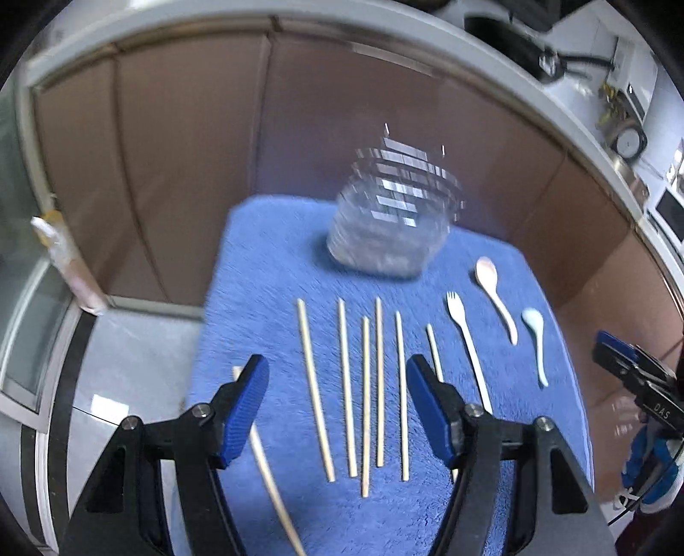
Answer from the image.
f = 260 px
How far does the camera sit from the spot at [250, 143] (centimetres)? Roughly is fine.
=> 33
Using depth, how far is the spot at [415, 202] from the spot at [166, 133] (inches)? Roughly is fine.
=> 15
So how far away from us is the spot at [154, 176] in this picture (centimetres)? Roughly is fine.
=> 34
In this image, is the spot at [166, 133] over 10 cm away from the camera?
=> yes
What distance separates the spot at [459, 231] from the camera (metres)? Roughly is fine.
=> 0.47
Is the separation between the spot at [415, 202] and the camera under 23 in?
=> yes
